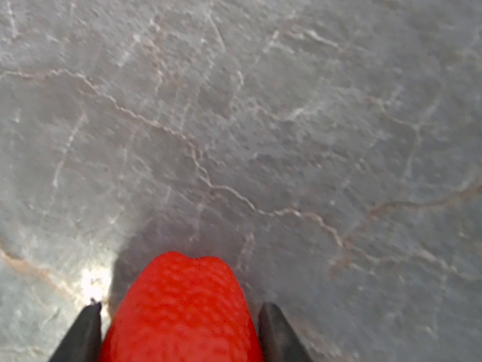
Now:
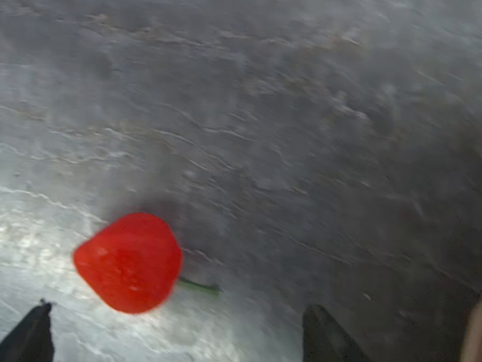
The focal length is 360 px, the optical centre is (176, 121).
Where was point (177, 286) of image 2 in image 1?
out of view
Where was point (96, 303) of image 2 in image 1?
out of view
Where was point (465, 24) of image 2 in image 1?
out of view
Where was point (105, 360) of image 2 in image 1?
out of view
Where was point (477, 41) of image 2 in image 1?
out of view
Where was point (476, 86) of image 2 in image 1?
out of view
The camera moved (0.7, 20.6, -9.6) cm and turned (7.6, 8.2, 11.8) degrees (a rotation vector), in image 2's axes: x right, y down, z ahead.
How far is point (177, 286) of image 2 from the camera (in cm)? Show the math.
In image 1: out of view, so can't triangulate
Depth ≈ 17.2 cm
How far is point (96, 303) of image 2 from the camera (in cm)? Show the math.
In image 1: out of view, so can't triangulate
Depth ≈ 17.1 cm
